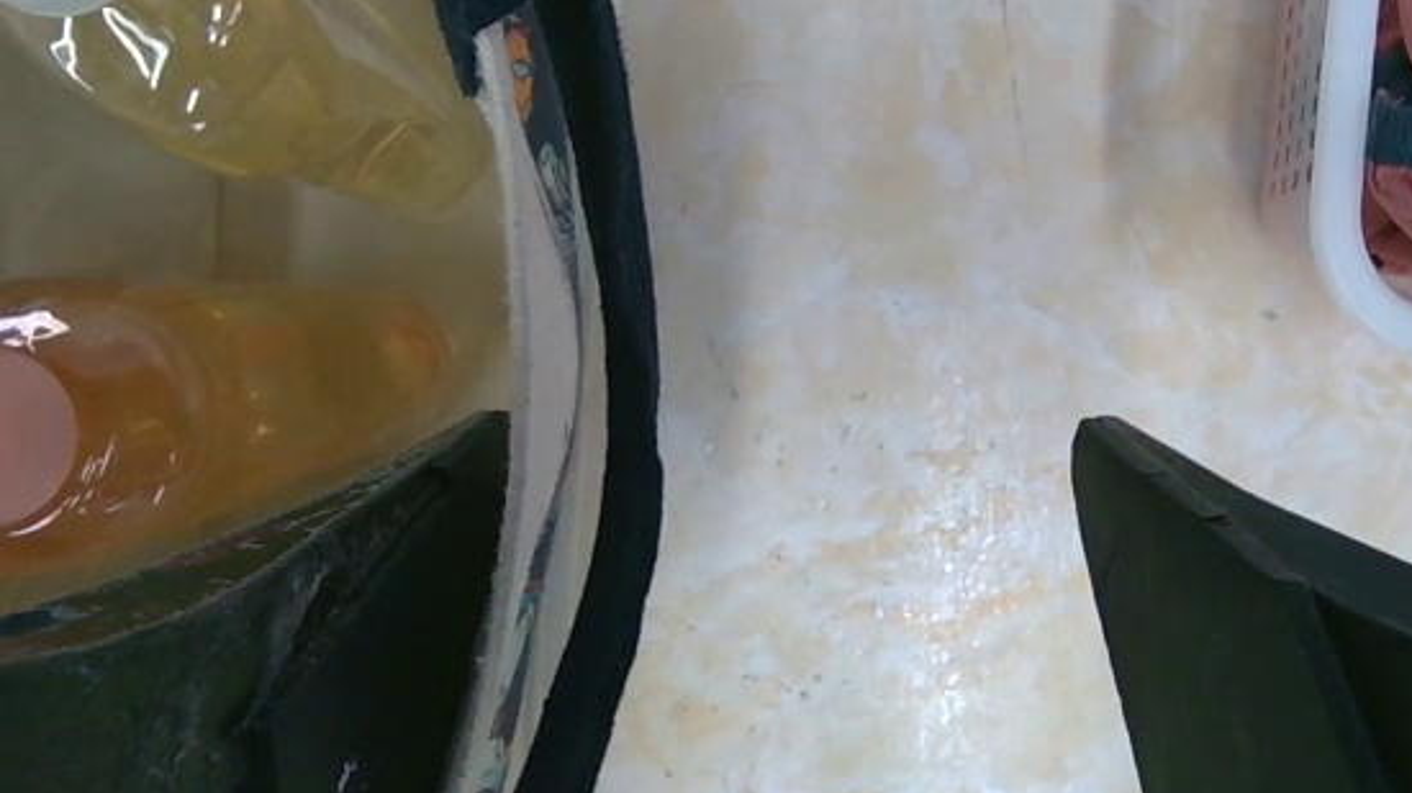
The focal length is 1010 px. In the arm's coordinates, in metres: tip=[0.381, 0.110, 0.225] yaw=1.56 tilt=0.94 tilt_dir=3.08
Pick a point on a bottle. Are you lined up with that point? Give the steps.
Bottle: at (168, 8)
Going straight down, the gripper lands at: (757, 388)
Offset right in the image ~ -0.119 m
Offset up in the image ~ 0.077 m
Image right, in the arm's axes = (cos(yaw), sin(yaw)) = (cos(1.56), sin(1.56)) = (0.011, 1.000)
Image up, in the arm's axes = (-sin(yaw), cos(yaw)) = (-1.000, 0.011)
Move = offset right * image right + offset up * image up = -0.119 * (0.011, 1.000) + 0.077 * (-1.000, 0.011) = (-0.078, -0.118) m
Target = tip + move = (0.381, 0.110) + (-0.078, -0.118) = (0.303, -0.008) m
Distance to move = sqrt((-0.078)**2 + (-0.118)**2) = 0.141 m
Lined up (within 0.02 m)? 0.141 >= 0.02, so no
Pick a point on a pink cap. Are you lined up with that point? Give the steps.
Pink cap: at (47, 445)
Going straight down, the gripper lands at: (757, 388)
Offset right in the image ~ -0.120 m
Offset up in the image ~ -0.005 m
Image right, in the arm's axes = (cos(yaw), sin(yaw)) = (cos(1.56), sin(1.56)) = (0.011, 1.000)
Image up, in the arm's axes = (-sin(yaw), cos(yaw)) = (-1.000, 0.011)
Move = offset right * image right + offset up * image up = -0.120 * (0.011, 1.000) + (-0.005) * (-1.000, 0.011) = (0.004, -0.120) m
Target = tip + move = (0.381, 0.110) + (0.004, -0.120) = (0.385, -0.010) m
Distance to move = sqrt(0.004**2 + (-0.120)**2) = 0.120 m
Lined up (within 0.02 m)? 0.120 >= 0.02, so no
